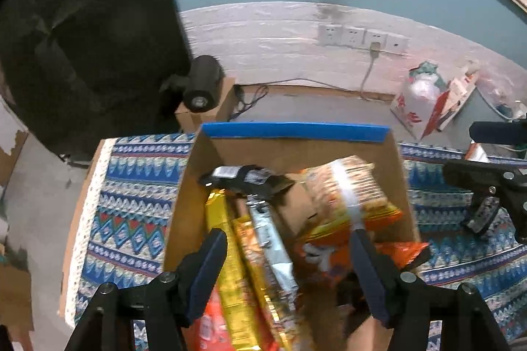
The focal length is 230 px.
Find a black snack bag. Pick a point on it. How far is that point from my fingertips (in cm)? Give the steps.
Where the fingertips would meet: pixel (286, 231), depth ≈ 13.1 cm
Black snack bag: pixel (252, 179), depth ≈ 23.7 cm
Forward = object depth - fingertip depth = 23.7 - 13.1 = 10.6 cm
Right of the fingertips ≈ -3.6 cm
Down from the fingertips ≈ -2.8 cm
Straight-line distance = sqrt(forward^2 + right^2 + down^2) = sqrt(10.6^2 + (-3.6)^2 + (-2.8)^2) = 11.5 cm
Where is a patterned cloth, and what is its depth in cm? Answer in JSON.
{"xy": [143, 171], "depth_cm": 34.7}
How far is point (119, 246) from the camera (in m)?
0.28
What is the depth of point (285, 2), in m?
0.59
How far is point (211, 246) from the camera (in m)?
0.09
